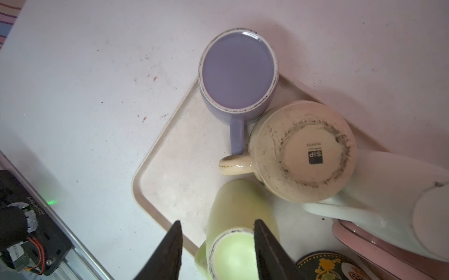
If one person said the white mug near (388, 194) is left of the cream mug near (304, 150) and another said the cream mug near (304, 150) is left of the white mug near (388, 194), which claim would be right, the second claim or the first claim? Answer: The second claim.
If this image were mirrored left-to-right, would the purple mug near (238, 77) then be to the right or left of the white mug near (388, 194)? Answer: Right.
